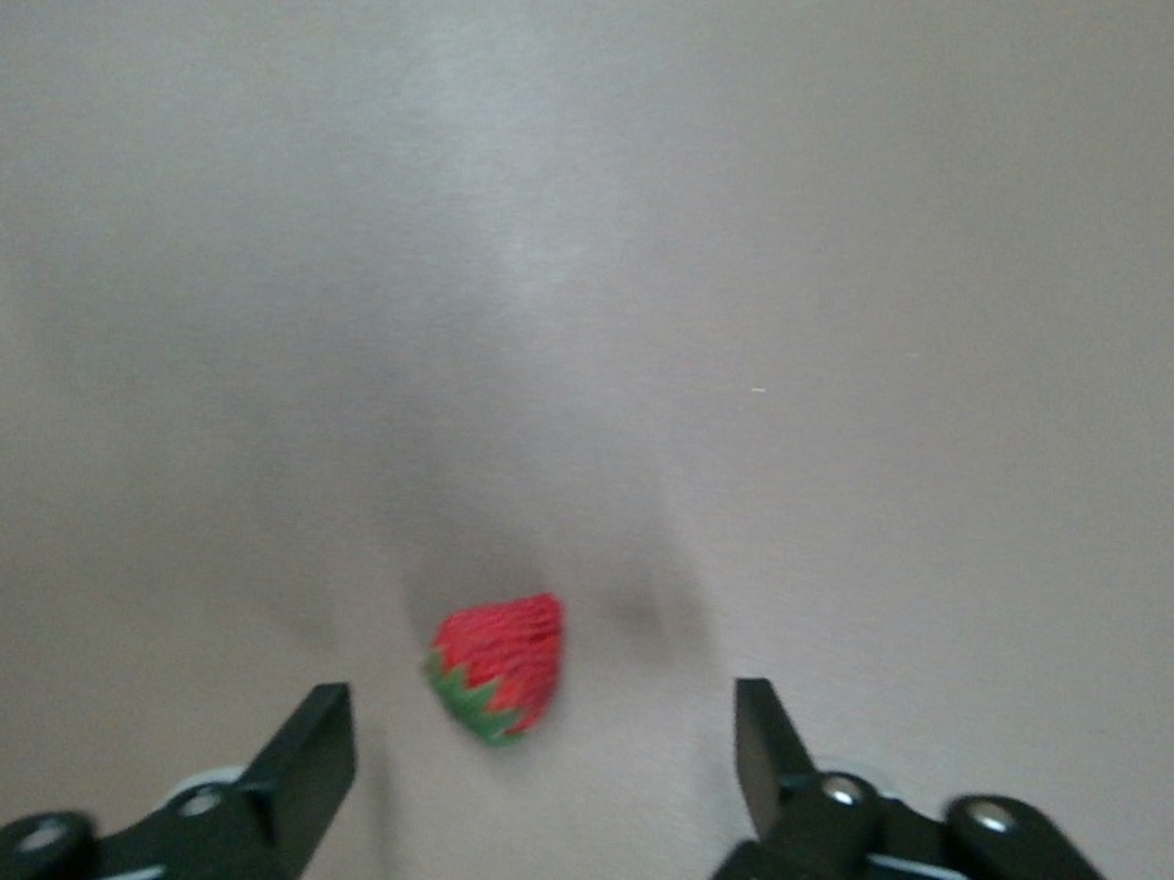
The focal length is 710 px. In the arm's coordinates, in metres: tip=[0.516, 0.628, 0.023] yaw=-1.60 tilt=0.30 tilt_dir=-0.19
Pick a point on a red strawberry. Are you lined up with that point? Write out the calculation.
Red strawberry: at (490, 668)
Spot straight below the gripper: (545, 696)
Error right in the picture ~ -0.012 m
Error up in the picture ~ 0.008 m
Picture right, in the arm's axes = (cos(yaw), sin(yaw)) = (cos(-1.60), sin(-1.60)) = (-0.029, -1.000)
Picture up, in the arm's axes = (-sin(yaw), cos(yaw)) = (1.000, -0.029)
Move = error right * picture right + error up * picture up = -0.012 * (-0.029, -1.000) + 0.008 * (1.000, -0.029) = (0.008, 0.012) m
Goal = tip + move = (0.516, 0.628) + (0.008, 0.012) = (0.524, 0.640) m
Distance to move = sqrt(0.008**2 + 0.012**2) = 0.014 m
Lined up (within 0.02 m)? 0.014 < 0.02, so yes
